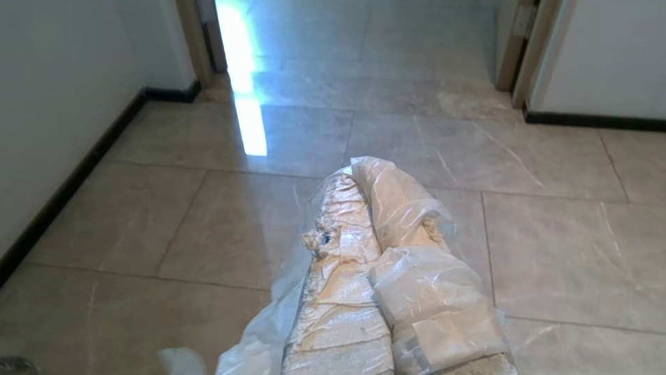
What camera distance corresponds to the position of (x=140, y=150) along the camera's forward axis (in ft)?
4.843

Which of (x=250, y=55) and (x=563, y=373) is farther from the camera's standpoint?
(x=250, y=55)

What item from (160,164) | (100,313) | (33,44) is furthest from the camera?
(160,164)

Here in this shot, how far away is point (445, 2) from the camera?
2371 mm

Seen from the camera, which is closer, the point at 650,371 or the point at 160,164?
the point at 650,371

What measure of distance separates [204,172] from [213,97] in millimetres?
440

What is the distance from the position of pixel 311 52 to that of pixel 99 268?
1.254 meters

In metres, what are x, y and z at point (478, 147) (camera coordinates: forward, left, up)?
(1.443, -0.467, 0.126)

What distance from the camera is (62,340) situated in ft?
3.197

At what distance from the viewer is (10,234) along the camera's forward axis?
3.659 feet

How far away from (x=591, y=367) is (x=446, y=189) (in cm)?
58.1

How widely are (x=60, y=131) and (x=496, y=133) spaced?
52.57 inches

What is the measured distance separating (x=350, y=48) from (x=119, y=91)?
96.2 centimetres

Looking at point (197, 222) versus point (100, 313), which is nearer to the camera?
point (100, 313)

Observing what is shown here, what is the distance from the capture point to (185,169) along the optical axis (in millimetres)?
1402

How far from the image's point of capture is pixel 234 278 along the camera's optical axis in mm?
1086

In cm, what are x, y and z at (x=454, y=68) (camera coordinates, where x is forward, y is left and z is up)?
(183.0, -48.9, 47.7)

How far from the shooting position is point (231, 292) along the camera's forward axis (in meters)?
1.055

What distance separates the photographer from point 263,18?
7.358 feet

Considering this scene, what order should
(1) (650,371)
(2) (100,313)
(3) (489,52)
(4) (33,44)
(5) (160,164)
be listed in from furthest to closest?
(3) (489,52)
(5) (160,164)
(4) (33,44)
(2) (100,313)
(1) (650,371)

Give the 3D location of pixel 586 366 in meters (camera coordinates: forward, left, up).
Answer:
(0.899, -0.524, -0.370)

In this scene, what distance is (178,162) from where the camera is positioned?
4.682ft

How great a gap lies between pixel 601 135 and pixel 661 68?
0.250 metres
